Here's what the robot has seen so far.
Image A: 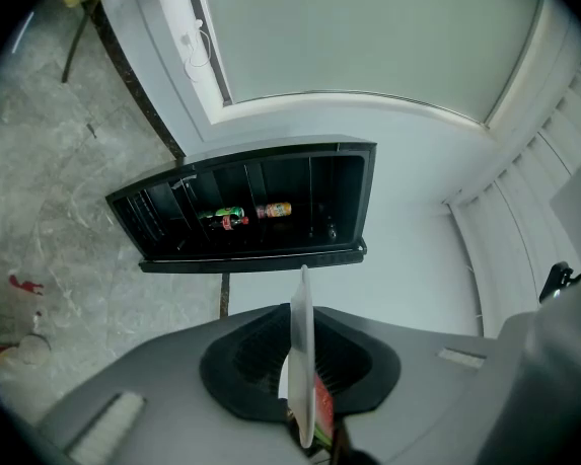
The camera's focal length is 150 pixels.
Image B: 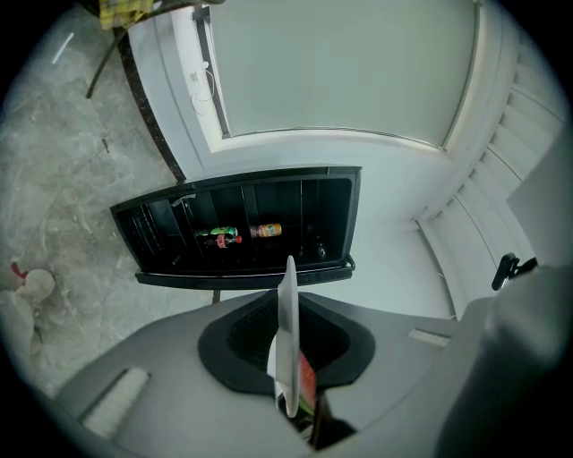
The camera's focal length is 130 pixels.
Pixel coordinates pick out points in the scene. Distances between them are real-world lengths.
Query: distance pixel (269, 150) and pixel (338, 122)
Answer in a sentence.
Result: My estimate is 549mm.
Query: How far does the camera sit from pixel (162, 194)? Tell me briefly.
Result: Maybe 343mm.
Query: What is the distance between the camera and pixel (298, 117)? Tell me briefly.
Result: About 762mm from the camera.
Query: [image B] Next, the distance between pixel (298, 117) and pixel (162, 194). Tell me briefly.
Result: Just about 890mm.
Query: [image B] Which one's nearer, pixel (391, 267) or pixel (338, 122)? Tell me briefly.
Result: Looks like pixel (338, 122).
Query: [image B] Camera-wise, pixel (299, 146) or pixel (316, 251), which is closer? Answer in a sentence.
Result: I'd say pixel (316, 251).
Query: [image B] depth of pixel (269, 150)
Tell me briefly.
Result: 763mm or so.
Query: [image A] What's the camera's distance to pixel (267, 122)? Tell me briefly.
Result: Roughly 714mm.
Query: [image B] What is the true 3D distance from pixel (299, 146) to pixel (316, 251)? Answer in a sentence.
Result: It comes to 629mm.
